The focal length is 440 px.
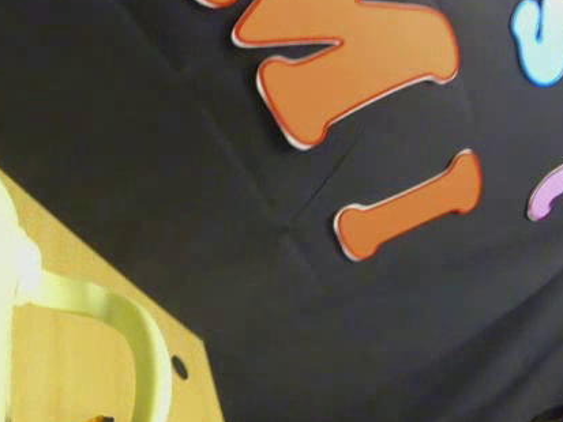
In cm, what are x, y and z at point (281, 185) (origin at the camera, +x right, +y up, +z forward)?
(0.1, 4.4, 67.4)

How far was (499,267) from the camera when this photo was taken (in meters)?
0.782

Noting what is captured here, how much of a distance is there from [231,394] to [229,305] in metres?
0.219

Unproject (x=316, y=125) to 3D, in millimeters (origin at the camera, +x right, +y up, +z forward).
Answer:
(55, 136, 615)

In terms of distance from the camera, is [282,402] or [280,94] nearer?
[280,94]

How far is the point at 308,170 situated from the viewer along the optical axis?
2.184ft

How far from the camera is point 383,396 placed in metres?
0.800

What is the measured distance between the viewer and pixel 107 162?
0.598m

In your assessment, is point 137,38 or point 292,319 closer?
point 137,38

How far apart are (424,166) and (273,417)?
0.612 m

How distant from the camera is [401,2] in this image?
511 millimetres

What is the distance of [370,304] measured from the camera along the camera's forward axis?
0.775 meters

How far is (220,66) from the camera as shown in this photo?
1.727 ft

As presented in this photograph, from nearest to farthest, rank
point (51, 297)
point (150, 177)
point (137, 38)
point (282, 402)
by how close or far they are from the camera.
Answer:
point (51, 297) → point (137, 38) → point (150, 177) → point (282, 402)

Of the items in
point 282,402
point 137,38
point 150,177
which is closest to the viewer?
point 137,38

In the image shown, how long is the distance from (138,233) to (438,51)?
58.6cm

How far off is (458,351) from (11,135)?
90.8 centimetres

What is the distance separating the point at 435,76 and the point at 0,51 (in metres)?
0.606

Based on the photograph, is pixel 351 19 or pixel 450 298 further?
pixel 450 298

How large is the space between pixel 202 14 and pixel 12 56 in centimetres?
25.2

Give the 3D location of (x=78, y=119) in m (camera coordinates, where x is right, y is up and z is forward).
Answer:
(-0.271, 0.150, 0.541)

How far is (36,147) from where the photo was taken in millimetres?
550

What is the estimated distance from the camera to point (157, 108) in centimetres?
56.4
